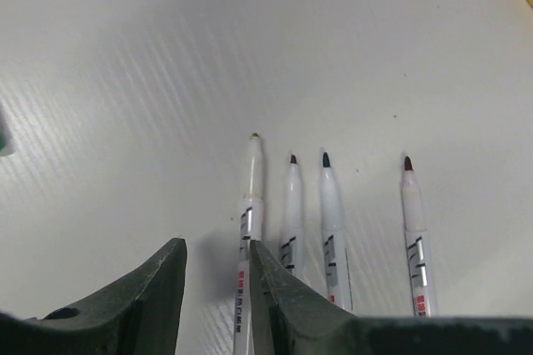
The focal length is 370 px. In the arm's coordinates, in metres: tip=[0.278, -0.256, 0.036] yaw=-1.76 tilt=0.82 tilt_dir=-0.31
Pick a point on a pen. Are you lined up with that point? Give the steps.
Pen: pixel (252, 205)
Where the gripper would land if lowered vertically: (229, 241)
Offset right in the picture: about 0.010 m
Offset up in the picture: about 0.017 m
Picture right, in the arm's axes = (cos(yaw), sin(yaw)) = (cos(-1.76), sin(-1.76)) = (-0.188, -0.982)
Picture up, in the arm's axes = (-sin(yaw), cos(yaw)) = (0.982, -0.188)
Move = offset right * picture right + offset up * picture up = 0.010 * (-0.188, -0.982) + 0.017 * (0.982, -0.188) = (0.015, -0.013) m
New position = tip + move = (0.278, -0.256) + (0.015, -0.013) = (0.293, -0.269) m
Length of the move = sqrt(0.015^2 + (-0.013)^2) = 0.01985 m
Lined up (within 0.02 m)? 0.01985 < 0.02, so yes
